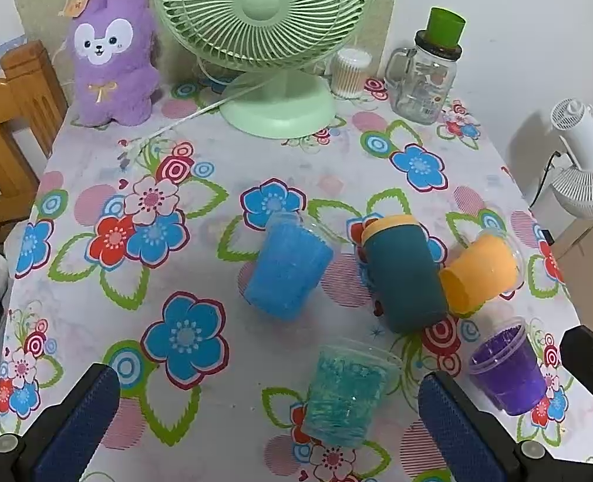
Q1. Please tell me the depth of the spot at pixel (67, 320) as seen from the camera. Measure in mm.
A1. Roughly 316 mm.

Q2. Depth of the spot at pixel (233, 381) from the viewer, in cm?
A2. Around 30.7 cm.

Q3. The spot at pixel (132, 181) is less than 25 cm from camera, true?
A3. no

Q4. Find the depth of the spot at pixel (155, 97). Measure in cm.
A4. Roughly 52.5 cm.

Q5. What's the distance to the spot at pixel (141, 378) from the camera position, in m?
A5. 0.297 m, roughly.

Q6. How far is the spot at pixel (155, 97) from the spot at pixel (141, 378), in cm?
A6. ~43.9 cm

